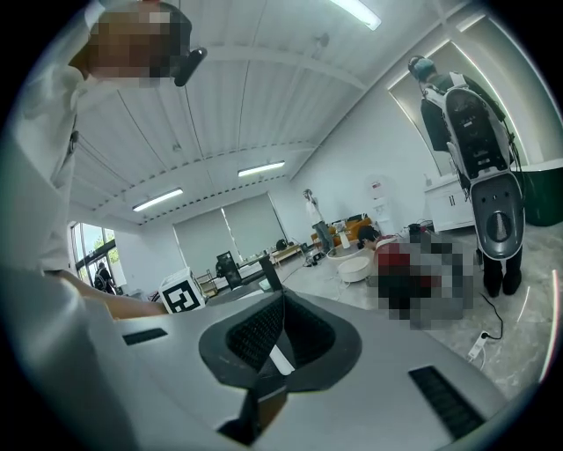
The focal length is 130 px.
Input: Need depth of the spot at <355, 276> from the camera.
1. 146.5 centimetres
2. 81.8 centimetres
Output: 1. 146.5 centimetres
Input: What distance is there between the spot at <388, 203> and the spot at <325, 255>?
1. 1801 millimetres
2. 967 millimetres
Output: 1. 1801 millimetres
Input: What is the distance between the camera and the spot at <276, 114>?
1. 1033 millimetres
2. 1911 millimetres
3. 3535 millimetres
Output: 2. 1911 millimetres
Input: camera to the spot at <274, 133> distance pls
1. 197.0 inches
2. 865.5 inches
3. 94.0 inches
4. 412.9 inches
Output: 3. 94.0 inches
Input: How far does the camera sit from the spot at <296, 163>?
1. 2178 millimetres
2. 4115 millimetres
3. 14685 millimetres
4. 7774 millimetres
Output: 2. 4115 millimetres
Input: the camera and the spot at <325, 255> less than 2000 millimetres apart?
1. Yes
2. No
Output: 2. No
